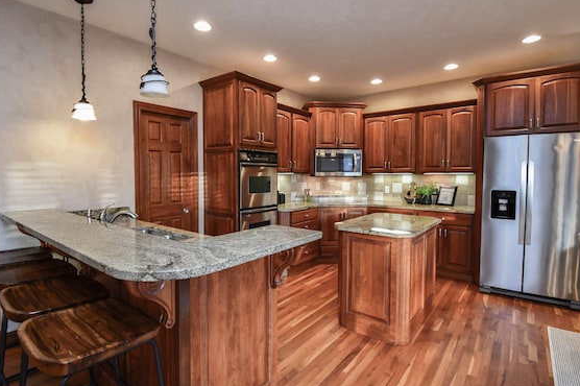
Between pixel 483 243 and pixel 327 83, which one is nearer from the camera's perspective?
pixel 483 243

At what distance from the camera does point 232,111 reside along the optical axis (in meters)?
3.49

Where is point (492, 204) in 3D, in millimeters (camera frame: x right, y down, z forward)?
(2351, 134, 3573)

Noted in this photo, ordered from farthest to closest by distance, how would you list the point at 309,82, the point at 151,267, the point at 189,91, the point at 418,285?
the point at 309,82 > the point at 189,91 > the point at 418,285 > the point at 151,267

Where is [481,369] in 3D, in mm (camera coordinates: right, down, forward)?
(1354, 1247, 2210)

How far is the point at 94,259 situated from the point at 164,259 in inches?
10.1

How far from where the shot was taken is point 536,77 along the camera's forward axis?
334cm

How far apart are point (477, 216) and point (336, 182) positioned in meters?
2.39

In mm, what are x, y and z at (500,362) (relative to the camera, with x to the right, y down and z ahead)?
(1543, 1240, 2292)

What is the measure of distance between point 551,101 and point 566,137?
1.35ft

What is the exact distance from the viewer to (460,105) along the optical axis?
4.21m

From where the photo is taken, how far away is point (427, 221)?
3.00 meters

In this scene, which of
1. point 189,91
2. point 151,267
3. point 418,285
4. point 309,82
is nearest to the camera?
point 151,267

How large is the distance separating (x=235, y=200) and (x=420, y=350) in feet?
7.55

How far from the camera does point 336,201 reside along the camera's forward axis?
5.13 m

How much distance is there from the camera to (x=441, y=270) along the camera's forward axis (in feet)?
13.8

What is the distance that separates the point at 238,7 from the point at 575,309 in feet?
14.4

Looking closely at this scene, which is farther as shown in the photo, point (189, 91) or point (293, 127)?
point (293, 127)

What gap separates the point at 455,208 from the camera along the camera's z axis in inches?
167

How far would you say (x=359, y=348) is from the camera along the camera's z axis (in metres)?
2.48

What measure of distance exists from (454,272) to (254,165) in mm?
2973

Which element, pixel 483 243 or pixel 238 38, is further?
pixel 483 243

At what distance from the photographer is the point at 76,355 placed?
1.07m
